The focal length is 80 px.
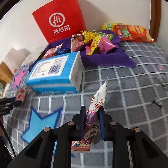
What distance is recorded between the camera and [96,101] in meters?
0.106

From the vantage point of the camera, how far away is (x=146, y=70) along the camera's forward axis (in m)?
0.165

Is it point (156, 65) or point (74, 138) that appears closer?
point (74, 138)

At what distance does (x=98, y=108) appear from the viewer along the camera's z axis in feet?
0.327

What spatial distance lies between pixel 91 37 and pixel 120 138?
282mm

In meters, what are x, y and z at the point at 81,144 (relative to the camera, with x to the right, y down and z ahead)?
(-0.005, 0.081, 0.086)

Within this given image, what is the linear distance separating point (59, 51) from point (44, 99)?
194mm

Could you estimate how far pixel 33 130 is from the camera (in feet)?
0.485

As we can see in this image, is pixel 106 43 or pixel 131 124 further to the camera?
pixel 106 43

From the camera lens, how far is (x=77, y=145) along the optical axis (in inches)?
3.34

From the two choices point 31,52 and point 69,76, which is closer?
point 69,76

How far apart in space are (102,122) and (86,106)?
0.081 m

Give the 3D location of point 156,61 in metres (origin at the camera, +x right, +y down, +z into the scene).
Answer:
(0.239, -0.082, 0.175)

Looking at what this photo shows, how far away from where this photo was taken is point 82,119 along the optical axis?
85 mm

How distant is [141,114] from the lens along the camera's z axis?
11.4 centimetres

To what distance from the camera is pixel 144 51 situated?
21.6 centimetres

